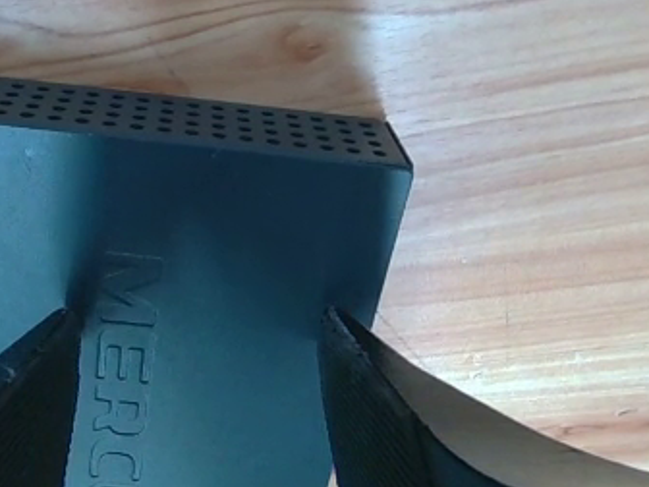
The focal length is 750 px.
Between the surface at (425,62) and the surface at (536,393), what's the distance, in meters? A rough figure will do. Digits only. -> 0.10
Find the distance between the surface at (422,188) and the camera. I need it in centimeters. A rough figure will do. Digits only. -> 17
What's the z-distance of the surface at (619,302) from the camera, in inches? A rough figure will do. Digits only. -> 8
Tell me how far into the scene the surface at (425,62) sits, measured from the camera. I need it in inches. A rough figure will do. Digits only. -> 6
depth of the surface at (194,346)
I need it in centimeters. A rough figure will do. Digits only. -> 15
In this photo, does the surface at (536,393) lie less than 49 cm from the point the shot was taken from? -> Yes
